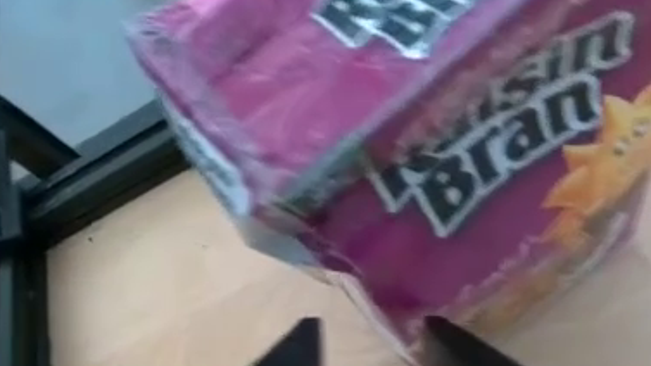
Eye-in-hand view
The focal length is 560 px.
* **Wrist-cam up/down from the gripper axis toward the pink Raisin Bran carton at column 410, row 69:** up
